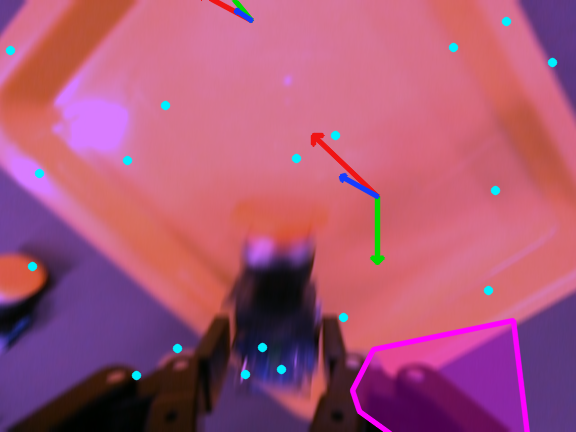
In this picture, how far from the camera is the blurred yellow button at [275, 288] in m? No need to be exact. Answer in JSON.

{"value_m": 0.16}

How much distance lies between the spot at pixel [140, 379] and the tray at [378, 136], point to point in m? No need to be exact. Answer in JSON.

{"value_m": 0.19}

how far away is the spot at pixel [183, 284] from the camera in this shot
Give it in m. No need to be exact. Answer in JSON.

{"value_m": 0.23}

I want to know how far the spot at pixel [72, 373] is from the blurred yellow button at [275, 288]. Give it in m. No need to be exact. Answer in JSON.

{"value_m": 0.26}

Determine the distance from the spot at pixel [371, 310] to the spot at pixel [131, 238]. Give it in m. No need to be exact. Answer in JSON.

{"value_m": 0.18}

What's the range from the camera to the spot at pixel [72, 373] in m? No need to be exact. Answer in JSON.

{"value_m": 0.30}

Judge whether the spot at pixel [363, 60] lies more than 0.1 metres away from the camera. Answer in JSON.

{"value": true}

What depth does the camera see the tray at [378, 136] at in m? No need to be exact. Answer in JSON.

{"value_m": 0.22}

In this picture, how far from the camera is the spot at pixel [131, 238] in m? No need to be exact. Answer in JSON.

{"value_m": 0.22}

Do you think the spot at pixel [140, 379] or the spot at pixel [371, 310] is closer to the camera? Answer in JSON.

{"value": "spot at pixel [140, 379]"}

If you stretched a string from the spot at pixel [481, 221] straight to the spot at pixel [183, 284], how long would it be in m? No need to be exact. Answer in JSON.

{"value_m": 0.21}

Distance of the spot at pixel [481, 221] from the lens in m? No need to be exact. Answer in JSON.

{"value_m": 0.25}

